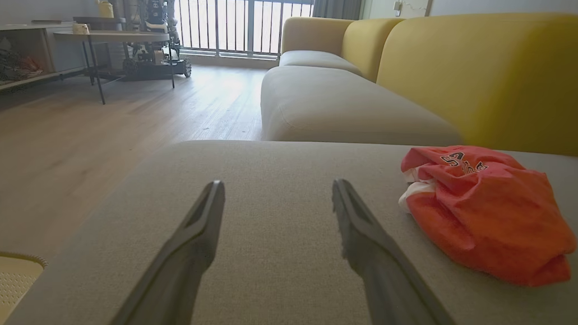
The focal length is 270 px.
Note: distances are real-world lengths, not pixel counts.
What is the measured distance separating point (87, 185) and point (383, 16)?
2745 mm

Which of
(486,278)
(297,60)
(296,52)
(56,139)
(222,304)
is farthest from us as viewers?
(296,52)

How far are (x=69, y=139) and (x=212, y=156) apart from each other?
1.364 meters

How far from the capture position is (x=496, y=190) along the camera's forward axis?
0.904ft

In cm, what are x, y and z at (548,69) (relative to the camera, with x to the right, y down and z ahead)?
(65.4, -23.6, 68.9)

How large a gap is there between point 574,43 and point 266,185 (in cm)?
84.3

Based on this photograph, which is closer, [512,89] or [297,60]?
[512,89]

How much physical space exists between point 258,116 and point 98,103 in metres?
1.178

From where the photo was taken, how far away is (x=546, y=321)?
0.789ft

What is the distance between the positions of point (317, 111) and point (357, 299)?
64.4cm

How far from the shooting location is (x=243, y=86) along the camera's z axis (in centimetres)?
275.4

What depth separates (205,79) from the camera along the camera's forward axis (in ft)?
9.599

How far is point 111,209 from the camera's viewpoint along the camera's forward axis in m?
0.342

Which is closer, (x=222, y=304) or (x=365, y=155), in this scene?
(x=222, y=304)

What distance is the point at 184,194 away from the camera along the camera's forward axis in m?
0.363

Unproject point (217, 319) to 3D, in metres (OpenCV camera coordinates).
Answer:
(-0.059, 0.130, 0.220)

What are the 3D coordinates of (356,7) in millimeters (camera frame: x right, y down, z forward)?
(853, -1975, 3504)

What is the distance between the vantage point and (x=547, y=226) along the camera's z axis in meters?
0.257

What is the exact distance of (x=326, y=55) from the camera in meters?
2.426

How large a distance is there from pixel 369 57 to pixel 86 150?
1.799 metres

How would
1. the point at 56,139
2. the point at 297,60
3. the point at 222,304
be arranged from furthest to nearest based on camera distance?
the point at 297,60
the point at 56,139
the point at 222,304

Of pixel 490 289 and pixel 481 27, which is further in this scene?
pixel 481 27

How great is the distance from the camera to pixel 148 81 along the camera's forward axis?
8.719ft
